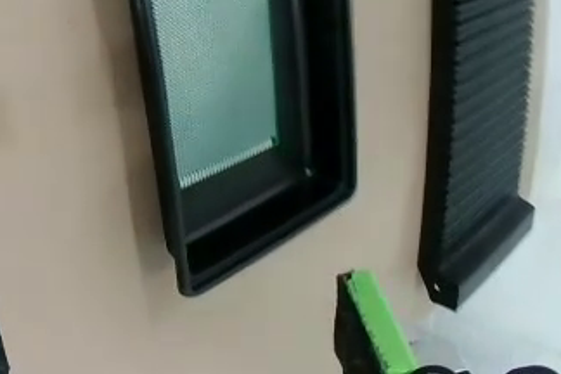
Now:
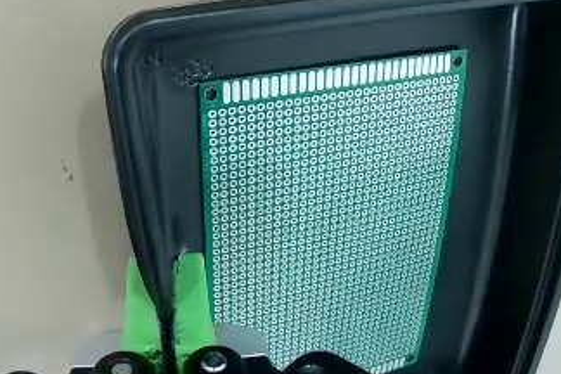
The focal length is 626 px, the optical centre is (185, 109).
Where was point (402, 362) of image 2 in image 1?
[270, 144]
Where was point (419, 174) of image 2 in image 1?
[248, 11]
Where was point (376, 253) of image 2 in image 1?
[236, 62]
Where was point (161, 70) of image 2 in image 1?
out of view
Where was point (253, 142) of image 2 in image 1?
out of view
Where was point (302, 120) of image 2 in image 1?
out of view
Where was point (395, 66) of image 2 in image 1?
out of view
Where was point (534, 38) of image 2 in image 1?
out of view
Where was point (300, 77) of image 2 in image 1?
out of view
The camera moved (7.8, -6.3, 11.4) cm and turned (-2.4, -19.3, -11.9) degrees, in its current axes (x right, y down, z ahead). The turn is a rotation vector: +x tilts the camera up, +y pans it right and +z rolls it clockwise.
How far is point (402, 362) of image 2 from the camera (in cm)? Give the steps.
Match in image 1: (270, 144)
Lens distortion: too large to triangulate
Depth by eye ≈ 20.3 cm
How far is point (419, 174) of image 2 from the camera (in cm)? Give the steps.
Match in image 1: (248, 11)
Lens distortion: too large to triangulate
Depth by eye ≈ 17.2 cm
